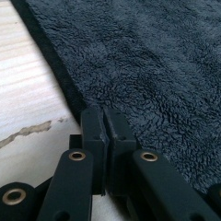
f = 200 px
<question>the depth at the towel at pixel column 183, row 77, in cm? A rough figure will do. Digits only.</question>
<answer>16</answer>
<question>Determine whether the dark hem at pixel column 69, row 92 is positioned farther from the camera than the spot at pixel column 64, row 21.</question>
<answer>No.</answer>
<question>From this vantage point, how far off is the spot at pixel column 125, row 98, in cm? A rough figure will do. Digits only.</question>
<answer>13</answer>
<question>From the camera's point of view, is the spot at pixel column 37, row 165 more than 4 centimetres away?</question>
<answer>Yes.</answer>
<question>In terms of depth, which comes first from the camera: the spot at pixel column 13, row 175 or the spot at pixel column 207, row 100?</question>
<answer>spot at pixel column 13, row 175</answer>
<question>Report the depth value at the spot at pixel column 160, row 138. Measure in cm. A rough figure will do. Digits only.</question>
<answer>12</answer>
